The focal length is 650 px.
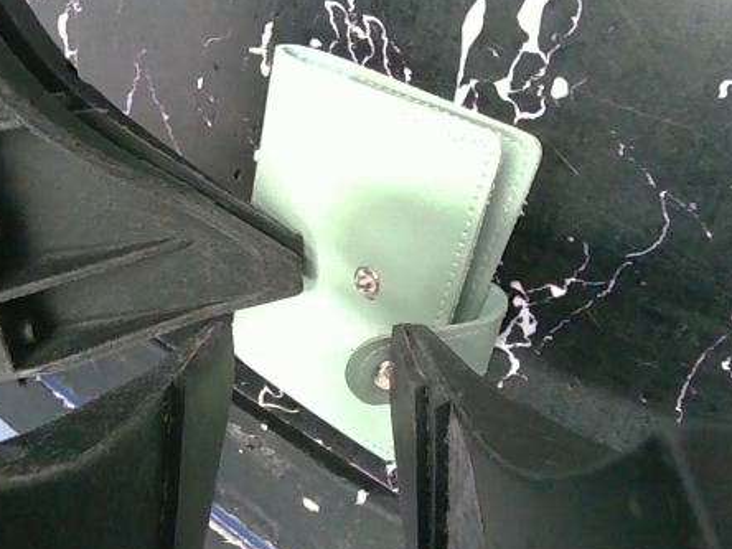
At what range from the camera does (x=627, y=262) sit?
159 millimetres

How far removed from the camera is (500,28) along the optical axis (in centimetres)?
15.7

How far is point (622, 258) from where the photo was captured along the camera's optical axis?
0.160 meters

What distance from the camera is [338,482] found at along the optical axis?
0.246 metres

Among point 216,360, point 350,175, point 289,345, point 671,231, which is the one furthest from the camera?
point 289,345

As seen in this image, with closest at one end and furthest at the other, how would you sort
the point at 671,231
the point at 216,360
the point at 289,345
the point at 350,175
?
1. the point at 216,360
2. the point at 671,231
3. the point at 350,175
4. the point at 289,345

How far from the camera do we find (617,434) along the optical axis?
17.5cm

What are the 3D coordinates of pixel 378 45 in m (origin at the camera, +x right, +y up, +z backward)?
(0.003, 0.063, -0.176)

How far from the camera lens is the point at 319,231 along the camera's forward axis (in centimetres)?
18.5

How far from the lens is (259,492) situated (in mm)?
275

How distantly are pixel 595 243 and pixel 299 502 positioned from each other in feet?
0.542

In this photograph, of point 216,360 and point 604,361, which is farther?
point 604,361

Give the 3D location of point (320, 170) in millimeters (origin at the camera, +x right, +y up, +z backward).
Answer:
(-13, 29, -178)

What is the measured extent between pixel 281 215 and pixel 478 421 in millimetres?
118

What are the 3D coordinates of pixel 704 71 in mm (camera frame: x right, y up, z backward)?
(72, 43, -138)

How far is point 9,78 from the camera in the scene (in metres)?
0.131

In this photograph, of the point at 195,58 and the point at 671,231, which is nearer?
the point at 671,231

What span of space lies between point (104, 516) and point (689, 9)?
0.466 feet

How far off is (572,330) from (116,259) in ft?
0.389

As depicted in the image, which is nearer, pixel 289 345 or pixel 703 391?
pixel 703 391

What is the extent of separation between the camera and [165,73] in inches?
8.75

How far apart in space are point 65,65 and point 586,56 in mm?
132

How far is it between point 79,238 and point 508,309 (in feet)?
0.374
